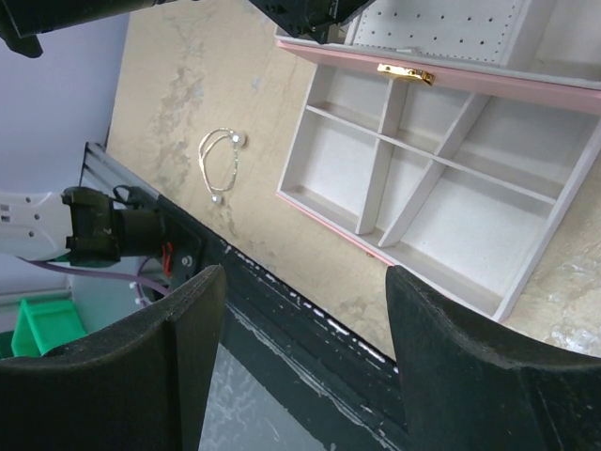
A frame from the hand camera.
**What is the depth value of point [425, 76]? (Unit: millimeters) No need to be exact. Digits only.**
243

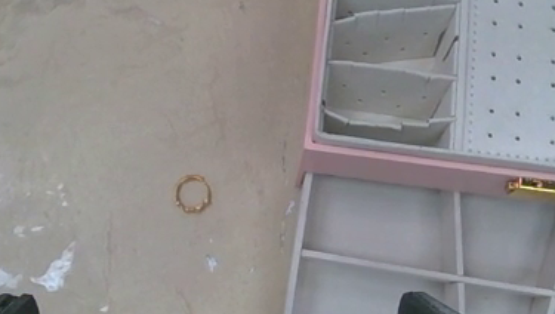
**What is the depth value of point [441, 138]? (Unit: millimeters) No need to be exact. Digits only.**
301

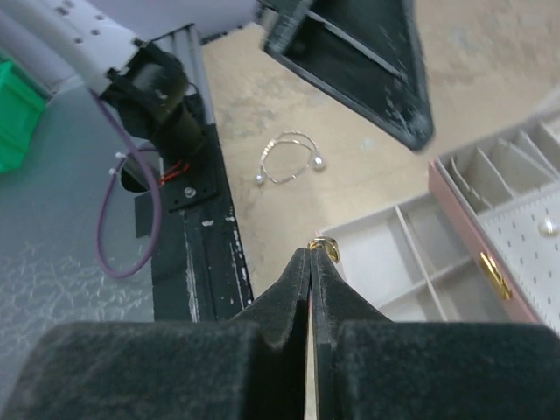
**What is the depth value of point [472, 172]? (Unit: millimeters) No need to be exact. Digits only.**
332

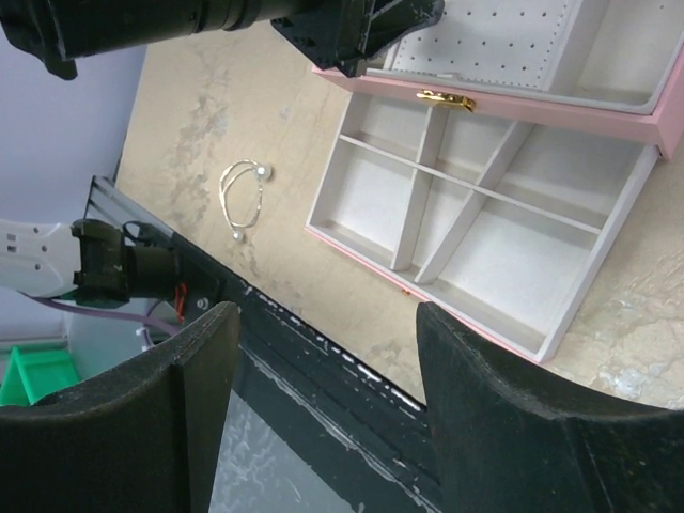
**What is the depth value of point [552, 447]? (Unit: millimeters) No need to be exact. Digits only.**
59

